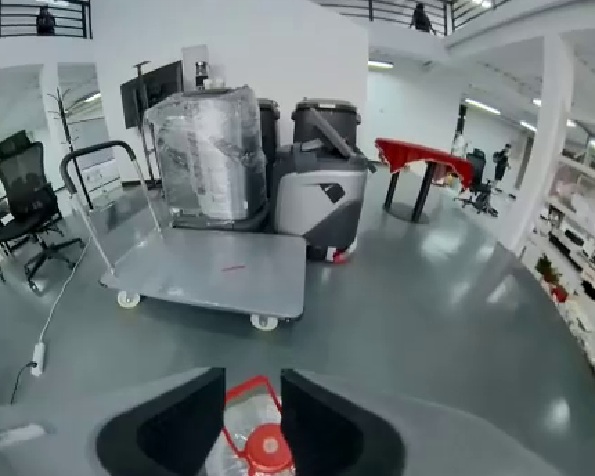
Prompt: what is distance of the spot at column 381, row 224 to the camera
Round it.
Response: 2.1 m

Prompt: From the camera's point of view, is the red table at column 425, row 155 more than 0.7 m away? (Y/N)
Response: Y

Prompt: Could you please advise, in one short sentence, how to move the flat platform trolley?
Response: Hold it by its upright handle and push it slowly on its wheels, keeping clear of the cable on the floor.

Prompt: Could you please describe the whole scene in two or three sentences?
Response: This is a bright, white-walled indoor space with a shiny grey floor and a railed upper level. Several bulky items stand near the wall behind a flat trolley, with office chairs on both sides and shelves on the right. Two dark gripper fingers are visible at the bottom, near a clear item with red parts.

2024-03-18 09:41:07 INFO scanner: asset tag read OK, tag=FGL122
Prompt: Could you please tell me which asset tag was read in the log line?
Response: The asset tag read was FGL122.

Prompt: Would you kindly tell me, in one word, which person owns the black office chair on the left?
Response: Unknown

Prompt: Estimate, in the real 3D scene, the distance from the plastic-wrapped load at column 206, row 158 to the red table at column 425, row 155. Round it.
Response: 1.7 m

